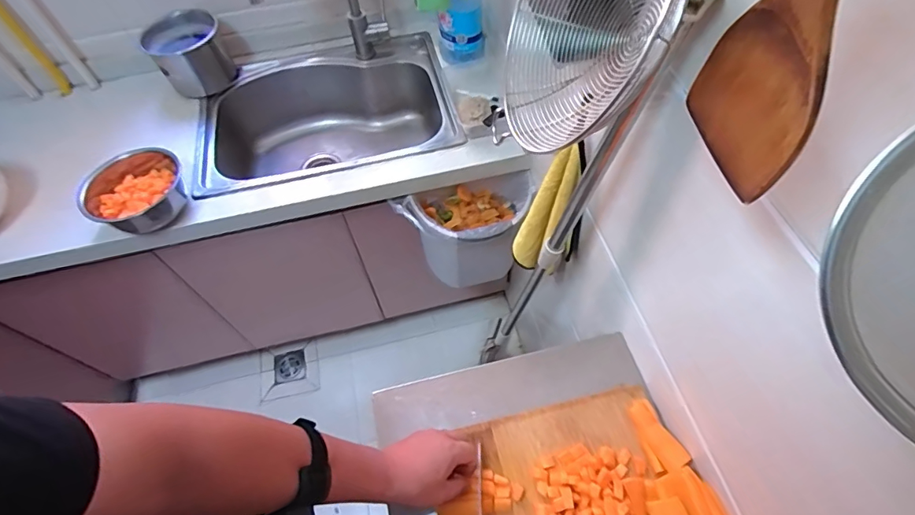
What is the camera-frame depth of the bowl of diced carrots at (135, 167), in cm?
90.9
